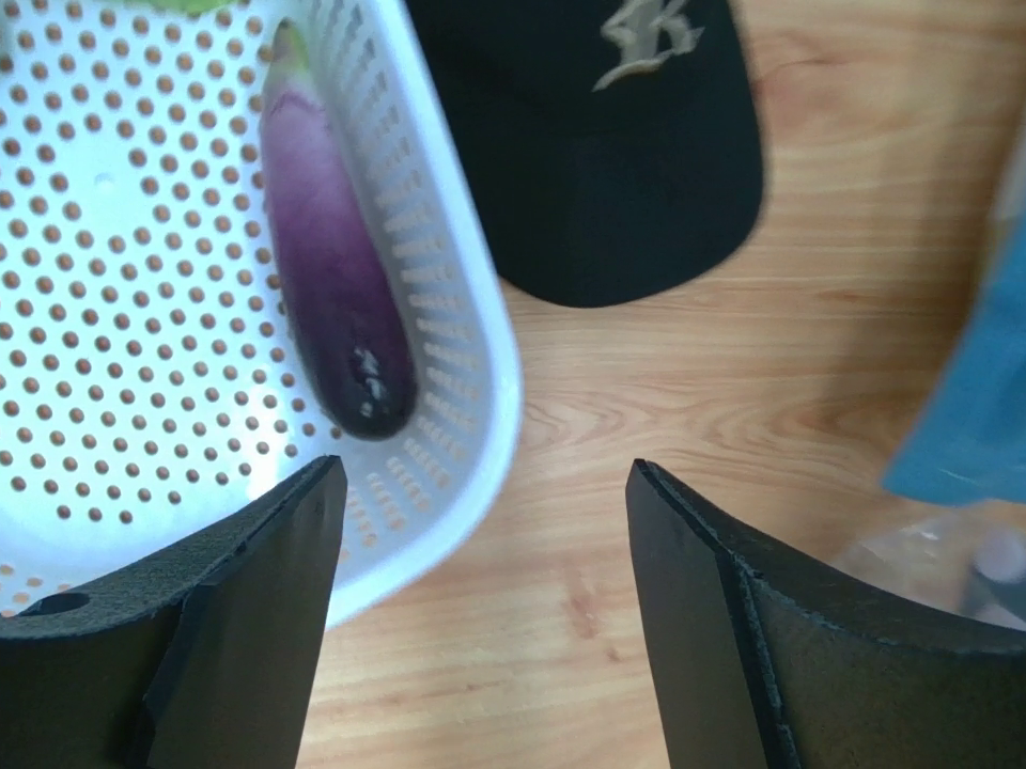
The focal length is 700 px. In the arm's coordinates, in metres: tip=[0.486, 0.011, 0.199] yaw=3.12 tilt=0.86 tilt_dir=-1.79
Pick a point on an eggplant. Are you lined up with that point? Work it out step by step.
Eggplant: at (348, 334)
Going straight down, the gripper lands at: (410, 420)
Offset right in the image ≈ -0.026 m
Offset up in the image ≈ 0.036 m
Image right, in the arm's axes = (cos(yaw), sin(yaw)) = (cos(3.12), sin(3.12)) = (-1.000, 0.022)
Image up, in the arm's axes = (-sin(yaw), cos(yaw)) = (-0.022, -1.000)
Move = offset right × image right + offset up × image up = -0.026 × (-1.000, 0.022) + 0.036 × (-0.022, -1.000) = (0.025, -0.037) m
Target = tip + move = (0.486, 0.011) + (0.025, -0.037) = (0.511, -0.026) m
Length of the move = √(0.025² + (-0.037)²) = 0.045 m
Lined up (within 0.02 m)? 0.045 ≥ 0.02, so no
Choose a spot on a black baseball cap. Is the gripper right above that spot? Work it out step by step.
Black baseball cap: at (591, 87)
Going straight down, the gripper lands at: (410, 420)
Offset right in the image ≈ 0.066 m
Offset up in the image ≈ 0.133 m
Image right, in the arm's axes = (cos(yaw), sin(yaw)) = (cos(3.12), sin(3.12)) = (-1.000, 0.022)
Image up, in the arm's axes = (-sin(yaw), cos(yaw)) = (-0.022, -1.000)
Move = offset right × image right + offset up × image up = 0.066 × (-1.000, 0.022) + 0.133 × (-0.022, -1.000) = (-0.069, -0.132) m
Target = tip + move = (0.486, 0.011) + (-0.069, -0.132) = (0.417, -0.121) m
Length of the move = √((-0.069)² + (-0.132)²) = 0.149 m
Lined up (within 0.02 m)? 0.149 ≥ 0.02, so no
